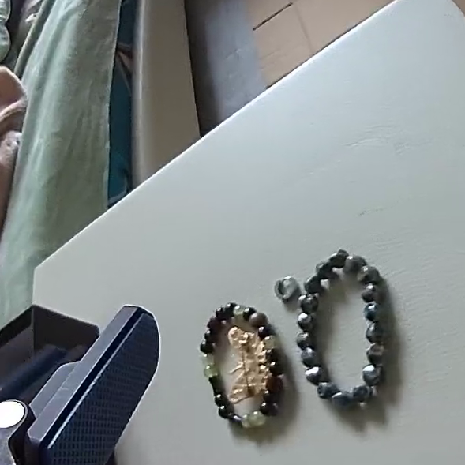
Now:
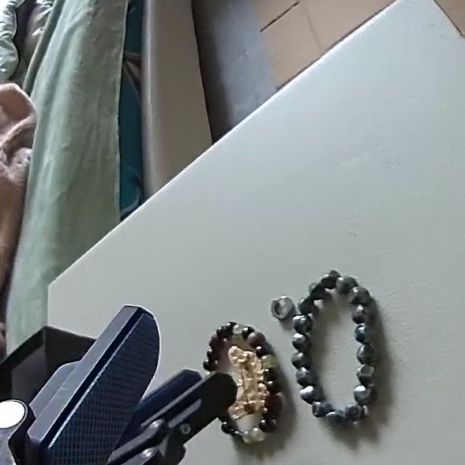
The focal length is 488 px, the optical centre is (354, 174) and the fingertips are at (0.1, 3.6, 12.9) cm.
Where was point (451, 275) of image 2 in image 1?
[464, 256]
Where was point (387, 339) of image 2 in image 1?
[397, 318]
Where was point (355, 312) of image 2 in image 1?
[365, 290]
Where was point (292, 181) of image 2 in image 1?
[298, 163]
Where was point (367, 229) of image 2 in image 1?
[377, 210]
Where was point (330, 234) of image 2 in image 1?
[338, 214]
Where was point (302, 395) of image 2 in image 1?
[307, 376]
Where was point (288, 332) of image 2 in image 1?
[292, 313]
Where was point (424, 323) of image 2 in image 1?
[436, 304]
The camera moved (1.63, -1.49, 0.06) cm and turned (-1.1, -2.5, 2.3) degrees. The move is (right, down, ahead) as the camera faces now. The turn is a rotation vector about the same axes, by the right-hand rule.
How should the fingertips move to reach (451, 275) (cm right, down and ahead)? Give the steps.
In image 1: (464, 256)
Lens distortion: small
Corrected for the turn = (464, 256) rotated by (1.1, 2.5, -2.3) degrees = (489, 242)
Disparity in x = 489 - 451 = 38 px
Pixels from centre = 489 - 354 = 135 px
Depth = (focal length * move right - pixels from centre * move ahead) / disparity = (488 * 1.63 - 135 * 0.06) / 38 = (795.44 - 8.1) / 38 = 787.34 / 38 = 20.7 cm
Right of the camera = (x - centre x) * depth / focal length = (451 - 354) * 20.7 / 488 = 4.1 cm
Down from the camera = (y - centre y) * depth / focal length = (275 - 174) * 20.7 / 488 = 4.3 cm
Offset = (right, down, depth) - fingertips = (4.1, 4.3, 20.7) - (0.1, 3.6, 12.9) = (4.0, 0.7, 7.8) cm
Would the fingertips close on that exact spot? no
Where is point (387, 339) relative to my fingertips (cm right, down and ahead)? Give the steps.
In image 1: (397, 318)
Lens distortion: small
Corrected for the turn = (397, 318) rotated by (1.1, 2.5, -2.3) degrees = (424, 306)
Disparity in x = 424 - 387 = 37 px
Pixels from centre = 424 - 354 = 70 px
Depth = (focal length * move right - pixels from centre * move ahead) / disparity = (488 * 1.63 - 70 * 0.06) / 37 = (795.44 - 4.2) / 37 = 791.24 / 37 = 21.4 cm
Right of the camera ~ 1.5 cm
Down from the camera ~ 7.6 cm
Offset = (right, down, depth) - fingertips = (1.5, 7.6, 21.4) - (0.1, 3.6, 12.9) = (1.4, 4.0, 8.5) cm
Would the fingertips close on that exact spot? no
